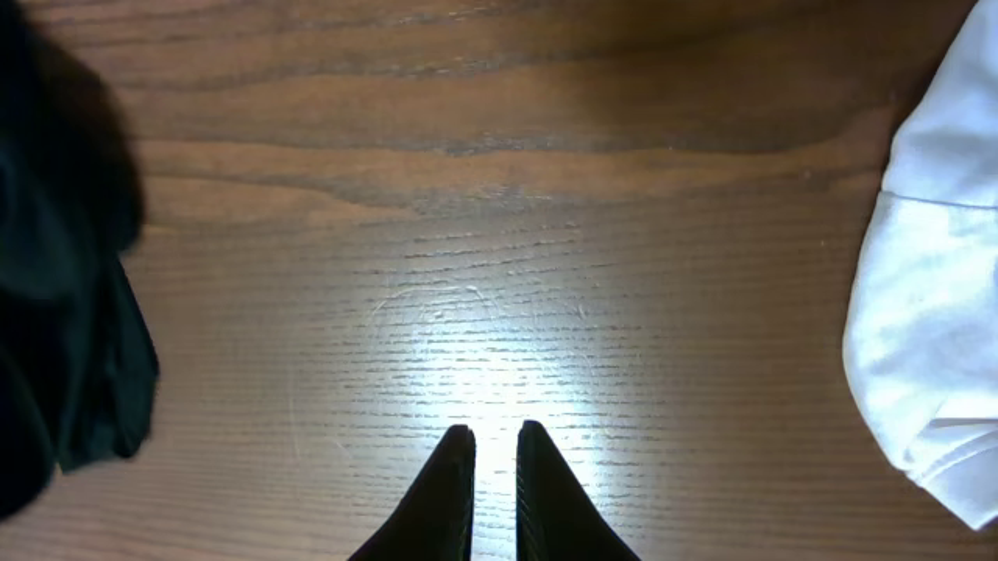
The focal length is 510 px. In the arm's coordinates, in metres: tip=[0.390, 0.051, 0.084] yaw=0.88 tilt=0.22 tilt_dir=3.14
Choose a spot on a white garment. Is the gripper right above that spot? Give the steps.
White garment: pixel (920, 345)
Where the gripper would land: (532, 307)
Offset right in the picture ≈ 0.121 m
Offset up in the picture ≈ -0.001 m
Picture right, in the arm's axes = (cos(yaw), sin(yaw)) = (cos(0.88), sin(0.88)) = (0.637, 0.771)
Picture up, in the arm's axes = (-sin(yaw), cos(yaw)) = (-0.771, 0.637)
Move = offset right × picture right + offset up × picture up = 0.121 × (0.637, 0.771) + (-0.001) × (-0.771, 0.637) = (0.078, 0.093) m
New position = tip + move = (0.390, 0.051) + (0.078, 0.093) = (0.468, 0.144) m
Length of the move = √(0.078² + 0.093²) = 0.121 m
Lined up (within 0.02 m)? 0.121 ≥ 0.02, so no
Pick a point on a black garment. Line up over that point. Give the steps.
Black garment: pixel (78, 357)
Where the gripper would land: (532, 307)
Offset right in the picture ≈ -0.198 m
Offset up in the picture ≈ -0.032 m
Picture right, in the arm's axes = (cos(yaw), sin(yaw)) = (cos(0.88), sin(0.88)) = (0.637, 0.771)
Picture up, in the arm's axes = (-sin(yaw), cos(yaw)) = (-0.771, 0.637)
Move = offset right × picture right + offset up × picture up = -0.198 × (0.637, 0.771) + (-0.032) × (-0.771, 0.637) = (-0.101, -0.173) m
New position = tip + move = (0.390, 0.051) + (-0.101, -0.173) = (0.289, -0.122) m
Length of the move = √((-0.101)² + (-0.173)²) = 0.200 m
Lined up already (within 0.02 m)? 0.200 ≥ 0.02, so no
